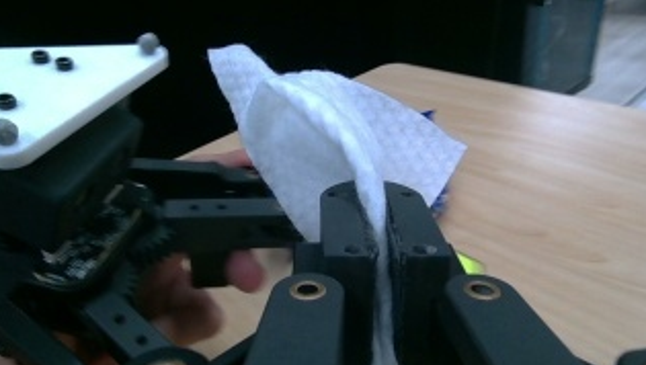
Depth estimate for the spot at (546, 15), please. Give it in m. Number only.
1.403
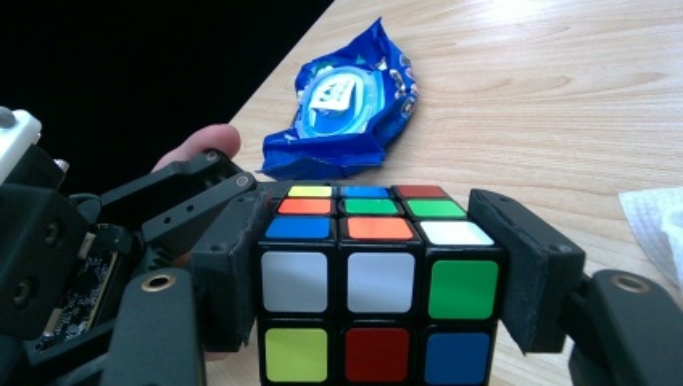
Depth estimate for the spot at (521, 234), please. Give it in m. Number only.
0.077
